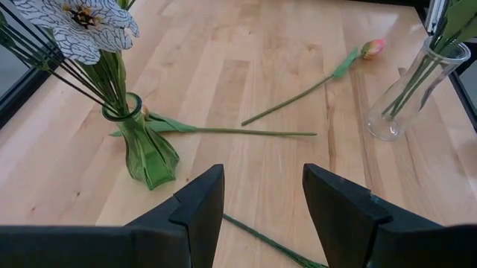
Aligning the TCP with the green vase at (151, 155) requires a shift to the left.
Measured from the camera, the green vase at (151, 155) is 28 centimetres away.
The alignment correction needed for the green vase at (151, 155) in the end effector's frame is 11 centimetres to the left and 6 centimetres down.
